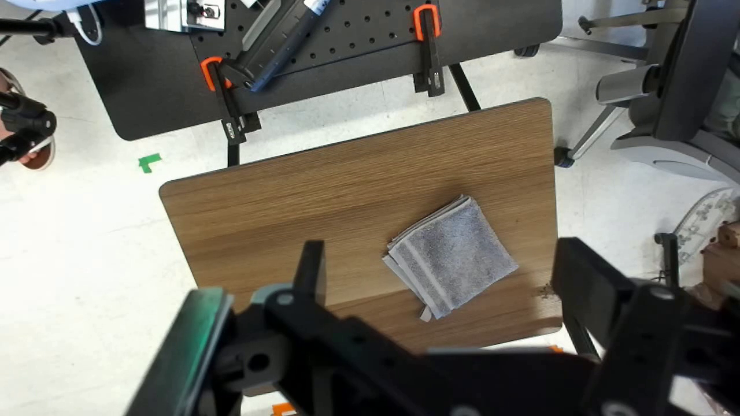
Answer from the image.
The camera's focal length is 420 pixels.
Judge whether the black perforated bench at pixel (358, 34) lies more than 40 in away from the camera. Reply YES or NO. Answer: NO
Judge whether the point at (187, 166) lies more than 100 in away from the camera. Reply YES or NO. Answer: NO
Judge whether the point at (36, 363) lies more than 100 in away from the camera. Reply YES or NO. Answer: NO
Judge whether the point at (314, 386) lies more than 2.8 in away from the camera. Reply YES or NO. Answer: YES
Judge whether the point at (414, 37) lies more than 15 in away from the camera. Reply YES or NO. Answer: YES
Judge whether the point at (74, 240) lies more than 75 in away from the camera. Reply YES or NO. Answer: NO
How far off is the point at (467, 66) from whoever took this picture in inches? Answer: approximately 52.1 in
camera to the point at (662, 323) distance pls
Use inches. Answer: approximately 3.8 in
